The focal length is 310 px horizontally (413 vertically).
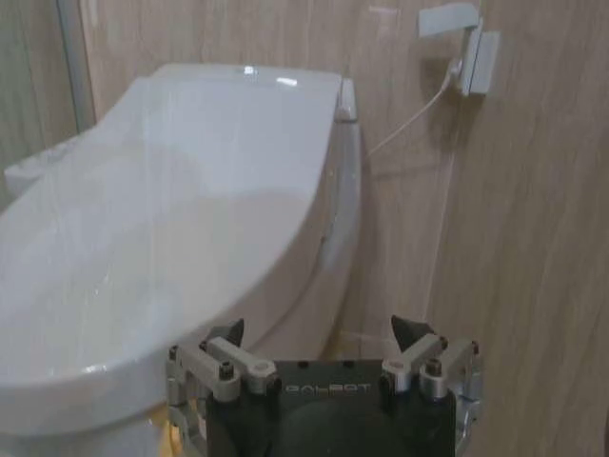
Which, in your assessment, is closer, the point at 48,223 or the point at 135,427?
the point at 135,427

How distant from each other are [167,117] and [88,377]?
15.19 inches

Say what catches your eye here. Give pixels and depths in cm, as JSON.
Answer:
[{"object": "lid", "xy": [161, 220], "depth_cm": 34.2}]

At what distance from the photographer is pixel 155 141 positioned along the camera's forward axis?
46.4 centimetres

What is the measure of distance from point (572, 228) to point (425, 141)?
49.5 centimetres

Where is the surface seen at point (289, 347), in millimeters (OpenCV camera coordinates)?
(-18, 99, 359)

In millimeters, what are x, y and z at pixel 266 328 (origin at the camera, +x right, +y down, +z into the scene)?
(-38, 71, 308)

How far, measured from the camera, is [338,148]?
598mm

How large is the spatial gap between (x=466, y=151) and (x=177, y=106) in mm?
636

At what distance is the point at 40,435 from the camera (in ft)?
0.664

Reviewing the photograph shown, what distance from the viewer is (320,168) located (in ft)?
1.347

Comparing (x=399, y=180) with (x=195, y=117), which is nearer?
(x=195, y=117)

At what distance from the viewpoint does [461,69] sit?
65.8 centimetres

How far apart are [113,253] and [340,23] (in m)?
0.697

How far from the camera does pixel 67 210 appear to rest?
1.196ft

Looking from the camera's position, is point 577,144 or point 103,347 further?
point 577,144

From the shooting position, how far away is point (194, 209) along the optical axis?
0.353m

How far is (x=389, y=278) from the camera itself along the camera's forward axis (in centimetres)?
91.7
